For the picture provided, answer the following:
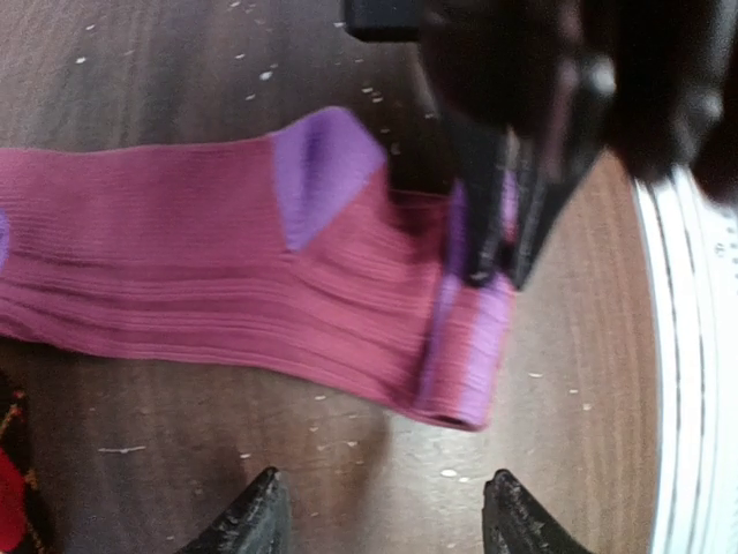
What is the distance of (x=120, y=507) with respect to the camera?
0.101m

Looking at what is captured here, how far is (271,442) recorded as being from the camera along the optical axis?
0.118 metres

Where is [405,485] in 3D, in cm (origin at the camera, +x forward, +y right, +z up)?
(12.7, 0.9, -7.0)

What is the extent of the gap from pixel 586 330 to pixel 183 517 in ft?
0.579

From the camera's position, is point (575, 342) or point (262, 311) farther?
point (575, 342)

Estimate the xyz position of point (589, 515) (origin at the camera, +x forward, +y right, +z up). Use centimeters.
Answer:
(14.4, 9.9, -10.7)

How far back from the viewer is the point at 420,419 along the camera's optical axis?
0.129m

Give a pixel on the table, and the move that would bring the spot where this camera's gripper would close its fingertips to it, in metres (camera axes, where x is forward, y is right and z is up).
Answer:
(174,69), offset (0.034, -0.085, 0.143)

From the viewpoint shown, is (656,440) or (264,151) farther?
(656,440)

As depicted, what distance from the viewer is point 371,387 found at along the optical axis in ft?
0.417

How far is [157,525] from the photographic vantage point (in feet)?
0.338

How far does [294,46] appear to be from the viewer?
0.461ft

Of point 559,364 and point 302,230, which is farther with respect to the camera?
point 559,364

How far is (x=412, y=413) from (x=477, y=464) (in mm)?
36

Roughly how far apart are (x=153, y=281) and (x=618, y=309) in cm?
19.6

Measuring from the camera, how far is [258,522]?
0.239 feet

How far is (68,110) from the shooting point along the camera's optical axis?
0.371 ft

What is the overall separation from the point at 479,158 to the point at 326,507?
0.120 meters
